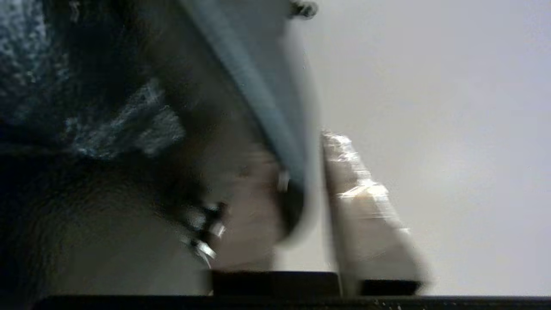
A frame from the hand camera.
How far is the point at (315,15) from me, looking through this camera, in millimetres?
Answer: The depth of the point at (315,15) is 318 millimetres.
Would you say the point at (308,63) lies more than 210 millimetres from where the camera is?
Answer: Yes
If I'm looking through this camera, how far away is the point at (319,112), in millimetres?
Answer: The point at (319,112) appears at a camera distance of 338 millimetres.
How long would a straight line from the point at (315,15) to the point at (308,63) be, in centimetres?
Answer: The distance from the point at (315,15) to the point at (308,63) is 5.4 centimetres.
